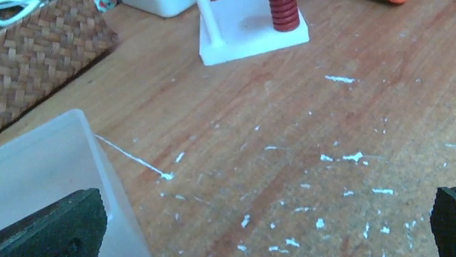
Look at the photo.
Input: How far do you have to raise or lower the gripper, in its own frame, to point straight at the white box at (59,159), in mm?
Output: down by 85 mm
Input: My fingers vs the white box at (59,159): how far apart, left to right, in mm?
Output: left by 153 mm
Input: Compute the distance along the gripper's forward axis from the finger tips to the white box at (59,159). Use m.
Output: around 0.127 m
